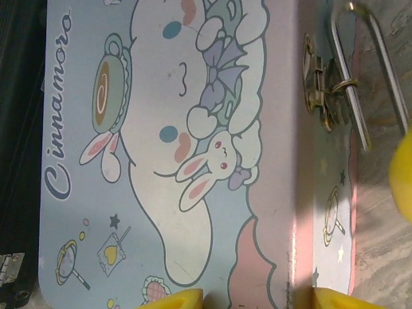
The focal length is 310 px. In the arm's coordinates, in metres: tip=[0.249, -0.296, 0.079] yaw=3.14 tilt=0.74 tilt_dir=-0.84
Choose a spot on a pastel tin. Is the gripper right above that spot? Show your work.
Pastel tin: pixel (178, 157)
Where the gripper would land: (257, 307)
Gap right in the picture ≈ -0.023 m
Gap up in the picture ≈ 0.046 m
Picture right, in the arm's axes = (cos(yaw), sin(yaw)) = (cos(3.14), sin(3.14)) = (-1.000, 0.002)
Picture up, in the arm's axes = (-sin(yaw), cos(yaw)) = (-0.002, -1.000)
Move = gap right * picture right + gap up * picture up = -0.023 * (-1.000, 0.002) + 0.046 * (-0.002, -1.000) = (0.023, -0.046) m
Target = tip + move = (0.249, -0.296) + (0.023, -0.046) = (0.272, -0.342) m
Distance to move = sqrt(0.023^2 + (-0.046)^2) = 0.051 m
Lined up (within 0.02 m)? 0.051 >= 0.02, so no
